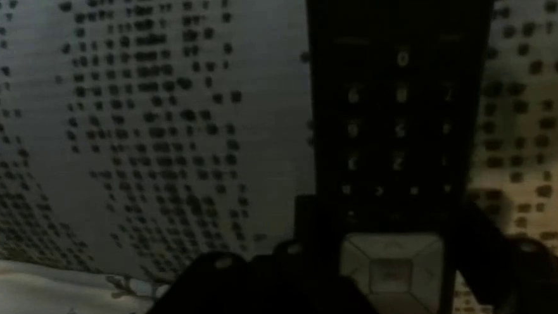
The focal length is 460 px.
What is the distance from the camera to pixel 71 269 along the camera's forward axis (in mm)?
296

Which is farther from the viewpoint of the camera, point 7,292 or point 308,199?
point 7,292

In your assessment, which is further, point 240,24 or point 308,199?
point 240,24

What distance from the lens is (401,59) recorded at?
0.125 metres

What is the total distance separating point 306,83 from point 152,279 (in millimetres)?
157

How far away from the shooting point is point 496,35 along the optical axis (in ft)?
0.494

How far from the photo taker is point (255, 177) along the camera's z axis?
200 mm

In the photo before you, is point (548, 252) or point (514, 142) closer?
point (548, 252)

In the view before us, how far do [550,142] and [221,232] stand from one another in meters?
0.144

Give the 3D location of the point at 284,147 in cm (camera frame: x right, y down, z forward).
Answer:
(0.2, -0.4, 18.9)

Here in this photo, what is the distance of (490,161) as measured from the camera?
0.545 ft

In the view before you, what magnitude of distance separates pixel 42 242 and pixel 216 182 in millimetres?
143

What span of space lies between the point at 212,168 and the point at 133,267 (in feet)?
0.336

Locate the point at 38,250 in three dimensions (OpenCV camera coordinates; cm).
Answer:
(-14.7, 5.8, 29.1)

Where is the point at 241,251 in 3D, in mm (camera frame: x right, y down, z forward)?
(-18, 46, 223)

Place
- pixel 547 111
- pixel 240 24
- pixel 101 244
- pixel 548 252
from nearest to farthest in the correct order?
pixel 548 252 → pixel 547 111 → pixel 240 24 → pixel 101 244

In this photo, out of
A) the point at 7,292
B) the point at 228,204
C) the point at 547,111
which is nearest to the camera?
the point at 547,111

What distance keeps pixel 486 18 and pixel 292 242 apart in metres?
0.078

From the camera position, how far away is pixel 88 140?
0.743 ft

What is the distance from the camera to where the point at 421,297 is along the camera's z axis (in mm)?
152

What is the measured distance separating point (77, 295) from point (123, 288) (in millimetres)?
31

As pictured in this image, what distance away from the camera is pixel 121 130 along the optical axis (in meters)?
0.217

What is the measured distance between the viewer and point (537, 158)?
163mm
